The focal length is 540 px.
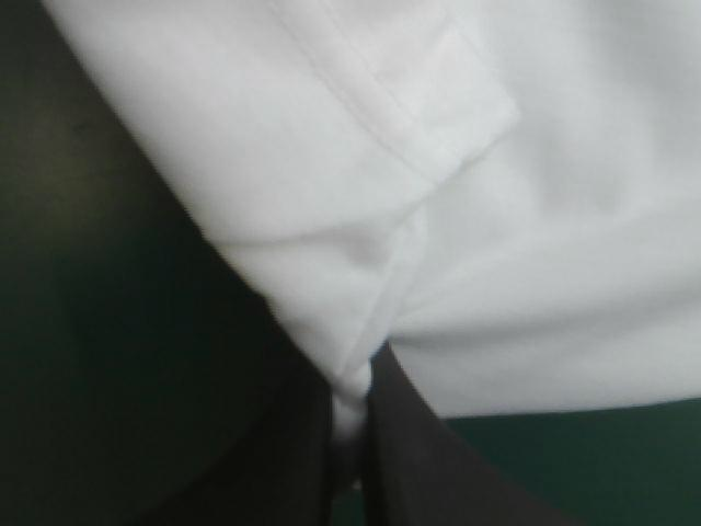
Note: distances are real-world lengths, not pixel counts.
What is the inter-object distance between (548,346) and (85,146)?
0.335 feet

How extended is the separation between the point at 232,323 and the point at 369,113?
0.169ft

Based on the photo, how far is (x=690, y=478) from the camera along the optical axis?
13.8cm

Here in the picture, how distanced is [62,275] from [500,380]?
0.309 ft

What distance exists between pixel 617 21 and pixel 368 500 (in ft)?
0.33

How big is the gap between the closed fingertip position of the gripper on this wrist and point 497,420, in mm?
36

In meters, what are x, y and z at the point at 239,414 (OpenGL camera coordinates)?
(-0.024, -0.040, -0.121)

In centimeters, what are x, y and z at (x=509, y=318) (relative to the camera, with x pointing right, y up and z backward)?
(3.4, -1.7, -11.4)

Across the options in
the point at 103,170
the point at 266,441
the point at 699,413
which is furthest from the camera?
the point at 699,413

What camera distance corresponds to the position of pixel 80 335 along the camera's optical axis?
11.2cm

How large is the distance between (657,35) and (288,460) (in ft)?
0.33

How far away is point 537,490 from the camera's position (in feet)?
0.44

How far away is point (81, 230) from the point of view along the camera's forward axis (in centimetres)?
10.5

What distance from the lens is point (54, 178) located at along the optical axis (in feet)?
0.33

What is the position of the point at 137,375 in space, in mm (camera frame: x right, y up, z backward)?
(-44, -30, -116)

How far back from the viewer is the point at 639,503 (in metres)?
0.14

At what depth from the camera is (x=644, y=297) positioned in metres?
0.12

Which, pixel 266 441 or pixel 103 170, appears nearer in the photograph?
pixel 266 441

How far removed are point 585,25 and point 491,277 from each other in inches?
2.04

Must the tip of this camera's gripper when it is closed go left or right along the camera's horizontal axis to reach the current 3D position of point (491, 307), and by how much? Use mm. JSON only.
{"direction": "right", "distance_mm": 29}

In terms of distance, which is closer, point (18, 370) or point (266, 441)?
point (266, 441)

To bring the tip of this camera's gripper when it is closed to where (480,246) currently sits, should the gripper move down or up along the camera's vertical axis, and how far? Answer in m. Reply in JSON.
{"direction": "up", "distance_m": 0.029}

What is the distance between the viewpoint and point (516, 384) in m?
0.12

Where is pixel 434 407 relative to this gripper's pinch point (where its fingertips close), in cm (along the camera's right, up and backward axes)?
(1.8, -0.7, -0.3)

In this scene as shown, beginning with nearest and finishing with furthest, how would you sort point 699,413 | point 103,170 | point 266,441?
1. point 266,441
2. point 103,170
3. point 699,413

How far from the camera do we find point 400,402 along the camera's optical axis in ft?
0.29
